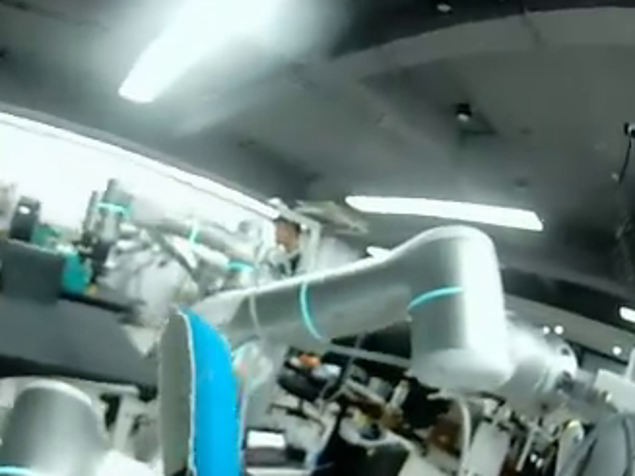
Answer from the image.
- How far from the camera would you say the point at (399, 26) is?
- Around 228.8 centimetres.
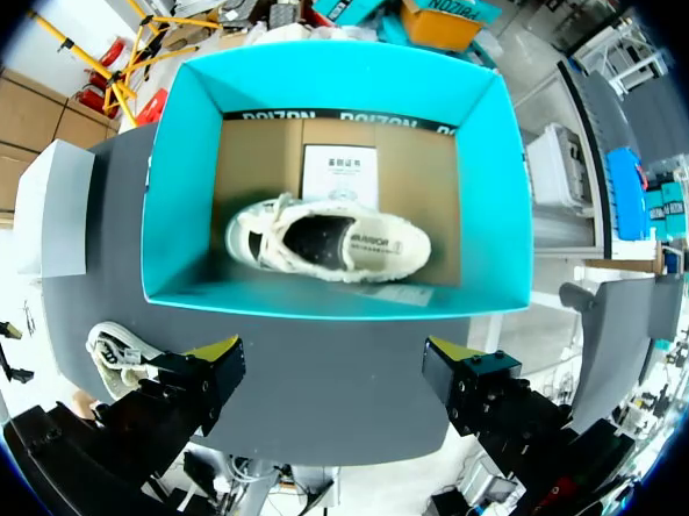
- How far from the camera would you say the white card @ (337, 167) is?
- Around 34.5 centimetres.
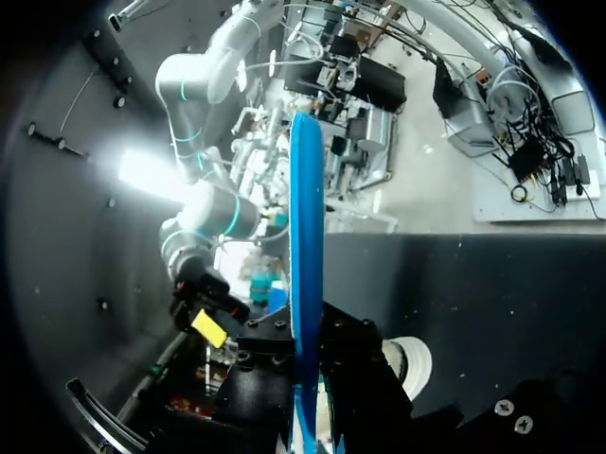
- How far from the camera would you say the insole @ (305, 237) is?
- Around 6.9 centimetres.
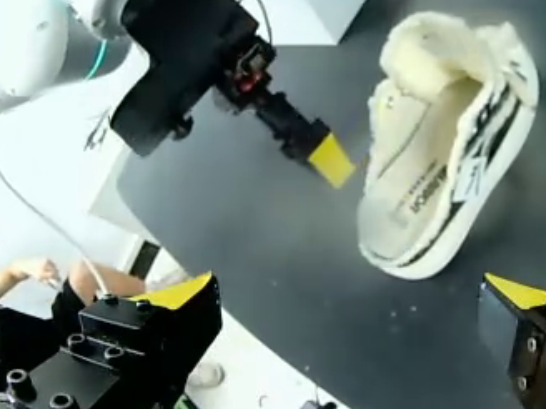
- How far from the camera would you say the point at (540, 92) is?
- Around 25.7 centimetres.
